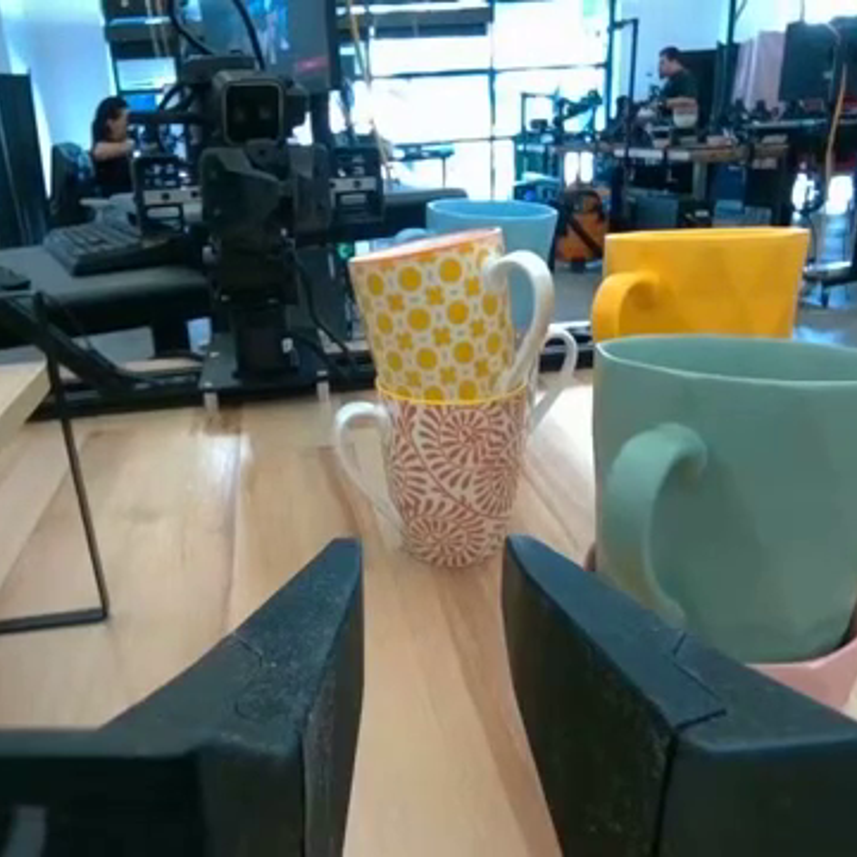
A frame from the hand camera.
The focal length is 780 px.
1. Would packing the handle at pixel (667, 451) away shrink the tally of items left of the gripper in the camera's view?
no
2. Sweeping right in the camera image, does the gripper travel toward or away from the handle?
toward
